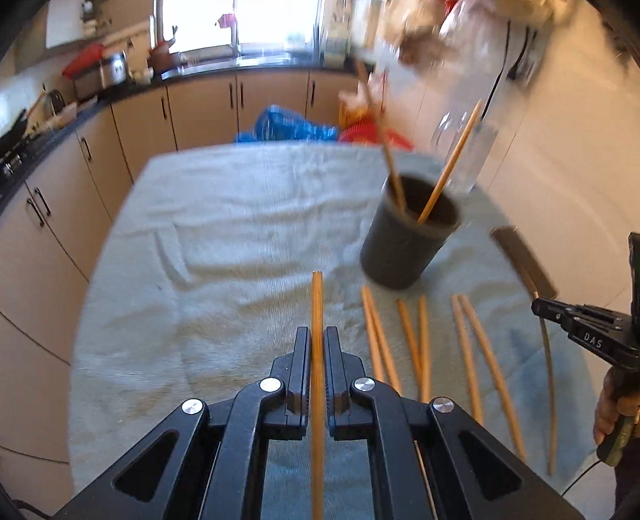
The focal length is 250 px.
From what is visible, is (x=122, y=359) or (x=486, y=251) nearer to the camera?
(x=122, y=359)

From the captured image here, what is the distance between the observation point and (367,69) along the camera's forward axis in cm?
111.0

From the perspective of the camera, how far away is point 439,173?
480 millimetres

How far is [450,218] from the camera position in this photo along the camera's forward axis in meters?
0.225

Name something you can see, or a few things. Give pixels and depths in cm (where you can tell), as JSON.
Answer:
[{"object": "grey cloth", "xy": [245, 224], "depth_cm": 30.7}, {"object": "dark utensil cup", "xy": [406, 241], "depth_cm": 21.9}, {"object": "wooden chopstick", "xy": [317, 308]}]

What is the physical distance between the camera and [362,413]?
0.208 feet

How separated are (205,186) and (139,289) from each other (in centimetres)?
19.2

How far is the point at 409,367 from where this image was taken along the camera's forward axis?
21.4 centimetres

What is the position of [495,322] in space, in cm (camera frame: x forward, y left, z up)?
(25.6, -22.0, -7.6)

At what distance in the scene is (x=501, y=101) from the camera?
448mm

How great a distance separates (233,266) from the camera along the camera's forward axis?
263mm

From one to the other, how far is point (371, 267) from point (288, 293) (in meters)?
0.092

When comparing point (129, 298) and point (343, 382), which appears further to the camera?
point (129, 298)

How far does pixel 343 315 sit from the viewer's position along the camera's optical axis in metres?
0.243

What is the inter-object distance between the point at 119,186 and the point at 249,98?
0.880 metres

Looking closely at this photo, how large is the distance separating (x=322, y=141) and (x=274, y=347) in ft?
1.940

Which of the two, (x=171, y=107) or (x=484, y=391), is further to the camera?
(x=171, y=107)

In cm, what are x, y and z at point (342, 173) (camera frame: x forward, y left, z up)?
(41.2, -3.8, 14.6)
